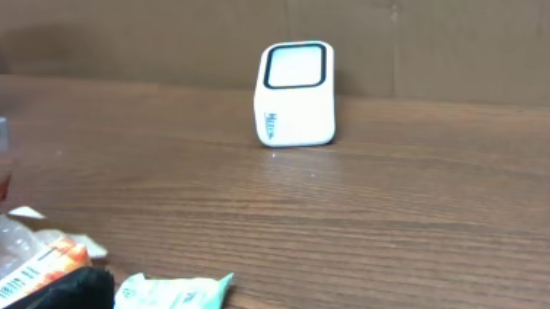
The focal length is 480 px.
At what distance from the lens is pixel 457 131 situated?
0.522 meters

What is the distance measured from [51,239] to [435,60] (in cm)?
46.2

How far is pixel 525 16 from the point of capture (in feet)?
1.663

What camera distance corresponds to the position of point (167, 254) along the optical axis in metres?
0.410

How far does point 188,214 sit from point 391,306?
21.3 centimetres

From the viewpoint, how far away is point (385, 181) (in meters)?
0.457

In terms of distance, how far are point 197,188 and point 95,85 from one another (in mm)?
442

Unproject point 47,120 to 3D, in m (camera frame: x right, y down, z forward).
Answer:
(-0.321, -0.051, 0.720)

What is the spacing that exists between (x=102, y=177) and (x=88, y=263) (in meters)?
0.204

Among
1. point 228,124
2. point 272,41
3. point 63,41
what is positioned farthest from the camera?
point 63,41

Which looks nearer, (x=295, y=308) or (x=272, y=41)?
(x=295, y=308)

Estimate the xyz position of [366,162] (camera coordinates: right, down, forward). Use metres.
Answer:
(0.097, 0.008, 0.493)

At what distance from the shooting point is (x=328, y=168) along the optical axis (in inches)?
19.48

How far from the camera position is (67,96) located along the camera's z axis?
80.4 centimetres

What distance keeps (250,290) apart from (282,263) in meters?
0.034

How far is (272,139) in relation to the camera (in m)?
0.544

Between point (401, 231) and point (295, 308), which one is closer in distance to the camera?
point (295, 308)

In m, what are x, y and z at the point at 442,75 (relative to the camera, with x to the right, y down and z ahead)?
(0.218, -0.103, 0.588)

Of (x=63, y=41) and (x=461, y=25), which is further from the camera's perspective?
(x=63, y=41)

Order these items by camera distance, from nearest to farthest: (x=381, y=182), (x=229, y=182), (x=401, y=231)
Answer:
(x=401, y=231) < (x=381, y=182) < (x=229, y=182)

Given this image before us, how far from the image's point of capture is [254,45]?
2.309ft

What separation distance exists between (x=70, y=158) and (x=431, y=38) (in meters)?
0.462

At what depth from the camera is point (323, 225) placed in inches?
16.23
